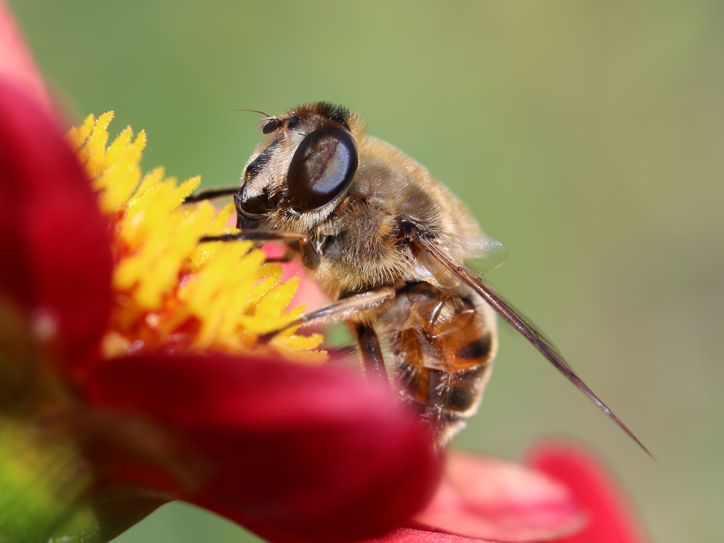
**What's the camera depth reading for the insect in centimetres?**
I'd estimate 5.8 centimetres.

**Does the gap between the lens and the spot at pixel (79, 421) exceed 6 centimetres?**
No

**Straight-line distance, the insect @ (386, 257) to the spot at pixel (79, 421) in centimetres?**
They're about 1.9 centimetres apart.

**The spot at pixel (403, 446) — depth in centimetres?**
It's about 3.9 centimetres away.

